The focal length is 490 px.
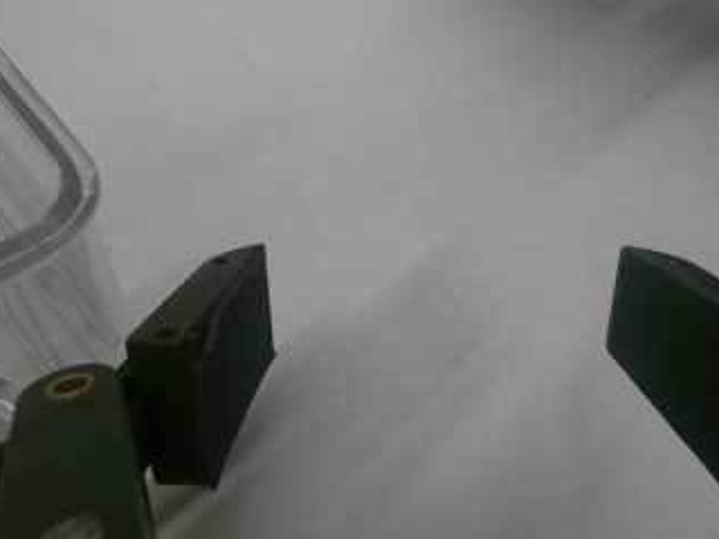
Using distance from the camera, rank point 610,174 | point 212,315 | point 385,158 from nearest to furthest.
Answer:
point 212,315 → point 385,158 → point 610,174

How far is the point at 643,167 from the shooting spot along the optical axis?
0.642ft

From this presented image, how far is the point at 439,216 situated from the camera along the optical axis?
0.162m

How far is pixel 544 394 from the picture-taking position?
0.458ft

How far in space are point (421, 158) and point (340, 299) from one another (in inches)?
2.52

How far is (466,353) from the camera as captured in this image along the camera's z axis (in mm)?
141

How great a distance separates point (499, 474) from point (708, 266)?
123mm

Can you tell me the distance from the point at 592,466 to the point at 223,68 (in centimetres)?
17.4

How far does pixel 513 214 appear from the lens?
169mm

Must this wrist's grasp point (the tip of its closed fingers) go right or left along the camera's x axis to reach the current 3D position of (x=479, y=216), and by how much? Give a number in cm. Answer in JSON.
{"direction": "right", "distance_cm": 2.4}

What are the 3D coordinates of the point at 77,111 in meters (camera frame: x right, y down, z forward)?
(-0.085, -0.048, 0.153)

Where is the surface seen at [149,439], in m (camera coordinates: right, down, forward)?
(-0.028, 0.023, 0.068)

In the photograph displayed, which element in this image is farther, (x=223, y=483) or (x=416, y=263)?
(x=416, y=263)

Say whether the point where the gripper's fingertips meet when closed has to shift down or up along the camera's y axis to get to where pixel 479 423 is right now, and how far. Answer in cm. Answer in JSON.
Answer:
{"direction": "down", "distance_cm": 4.0}

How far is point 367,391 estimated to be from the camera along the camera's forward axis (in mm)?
130

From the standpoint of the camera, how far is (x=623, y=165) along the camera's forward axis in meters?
0.194

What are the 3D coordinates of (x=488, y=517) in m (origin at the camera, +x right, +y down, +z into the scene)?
(0.033, 0.063, 0.121)

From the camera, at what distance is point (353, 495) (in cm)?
11.8

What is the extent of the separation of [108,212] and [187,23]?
0.278 ft

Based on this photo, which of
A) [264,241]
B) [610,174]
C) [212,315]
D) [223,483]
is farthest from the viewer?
[610,174]

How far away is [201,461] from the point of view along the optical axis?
70 millimetres

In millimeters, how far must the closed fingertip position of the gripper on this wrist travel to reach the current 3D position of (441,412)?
42

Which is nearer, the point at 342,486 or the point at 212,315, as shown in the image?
the point at 212,315

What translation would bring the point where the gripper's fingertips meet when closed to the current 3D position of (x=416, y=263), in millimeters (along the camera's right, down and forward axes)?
(1, -4, 41)

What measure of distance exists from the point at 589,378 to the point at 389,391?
0.064m

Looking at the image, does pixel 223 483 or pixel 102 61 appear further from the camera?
pixel 102 61

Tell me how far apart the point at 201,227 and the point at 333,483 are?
7.9 centimetres
